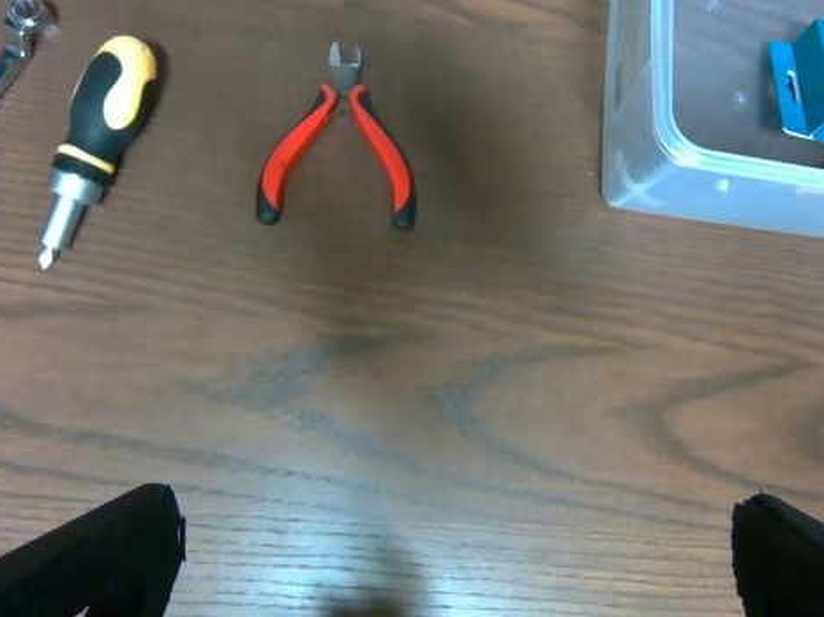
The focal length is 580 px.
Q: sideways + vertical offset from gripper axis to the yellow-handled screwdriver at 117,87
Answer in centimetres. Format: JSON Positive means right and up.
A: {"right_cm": -16.4, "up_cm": 5.2}
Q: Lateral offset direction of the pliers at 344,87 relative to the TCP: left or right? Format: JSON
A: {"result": "left"}
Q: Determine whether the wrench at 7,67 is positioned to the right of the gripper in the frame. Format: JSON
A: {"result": false}
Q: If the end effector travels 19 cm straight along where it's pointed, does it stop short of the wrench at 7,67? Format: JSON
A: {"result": true}
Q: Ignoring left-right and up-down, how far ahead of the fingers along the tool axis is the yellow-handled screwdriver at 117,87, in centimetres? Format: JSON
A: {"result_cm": 22.1}
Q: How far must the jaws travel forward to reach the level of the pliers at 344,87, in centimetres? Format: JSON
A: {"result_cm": 26.7}
